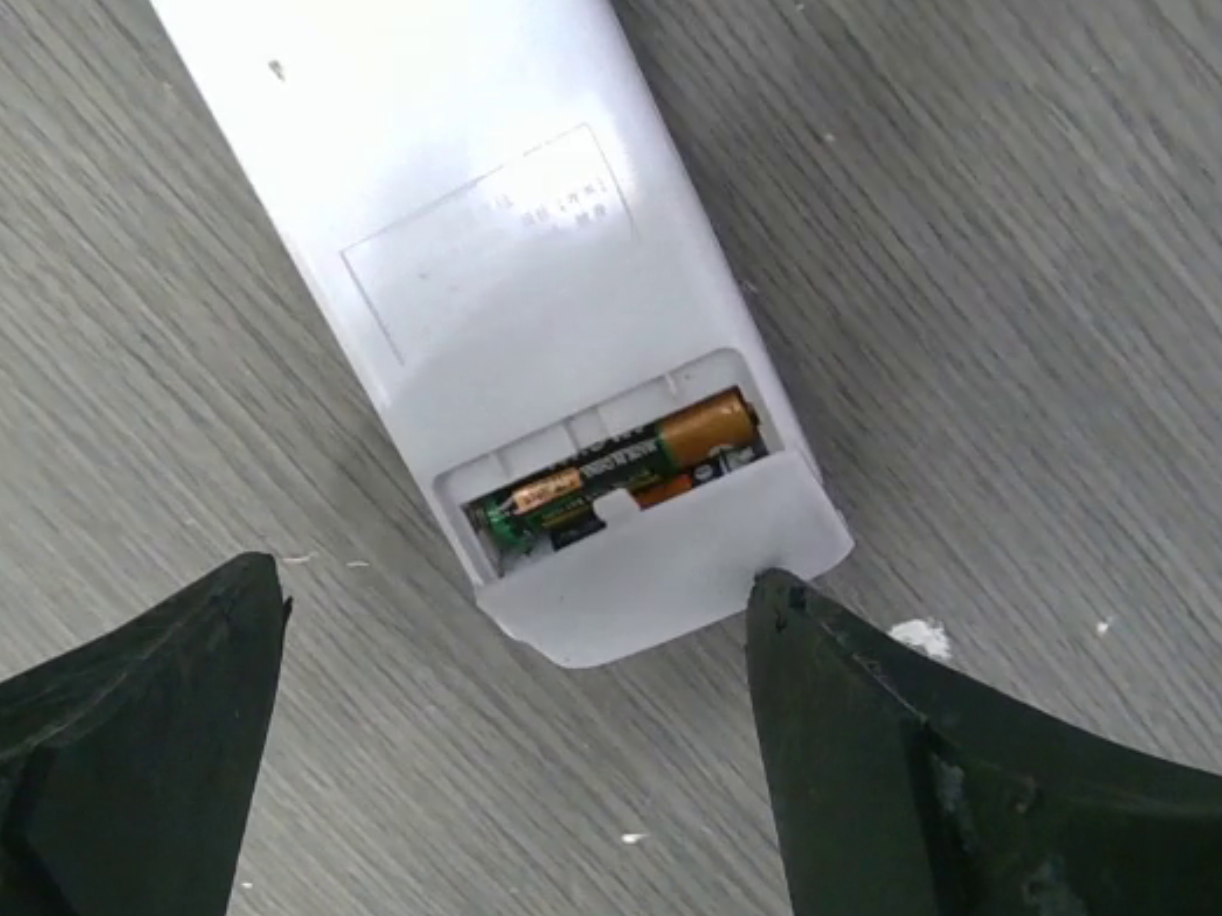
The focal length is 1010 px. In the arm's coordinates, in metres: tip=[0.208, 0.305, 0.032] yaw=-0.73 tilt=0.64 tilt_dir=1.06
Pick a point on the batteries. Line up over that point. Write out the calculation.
Batteries: pixel (620, 461)
Going straight down, the gripper lands at: (515, 567)
Offset right in the picture ≈ 0.015 m
Offset up in the picture ≈ 0.018 m
Picture right, in the arm's axes = (cos(yaw), sin(yaw)) = (cos(-0.73), sin(-0.73)) = (0.745, -0.667)
Picture up, in the arm's axes = (-sin(yaw), cos(yaw)) = (0.667, 0.745)
Move = offset right × picture right + offset up × picture up = 0.015 × (0.745, -0.667) + 0.018 × (0.667, 0.745) = (0.023, 0.003) m
New position = tip + move = (0.208, 0.305) + (0.023, 0.003) = (0.231, 0.308) m
Length of the move = √(0.023² + 0.003²) = 0.023 m
Lined up already (within 0.02 m)? 0.023 ≥ 0.02, so no
